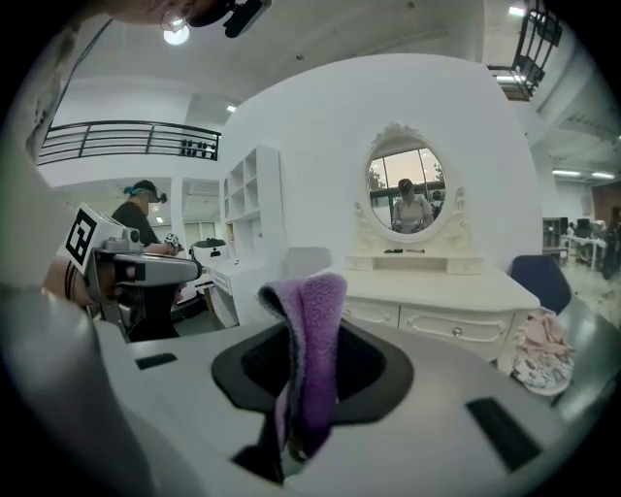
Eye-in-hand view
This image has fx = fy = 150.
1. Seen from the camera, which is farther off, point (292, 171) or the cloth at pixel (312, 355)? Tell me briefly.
Point (292, 171) lies farther out.
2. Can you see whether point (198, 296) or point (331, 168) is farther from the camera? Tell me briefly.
That would be point (198, 296).
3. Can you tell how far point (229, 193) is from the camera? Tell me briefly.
It's roughly 1.66m from the lens.
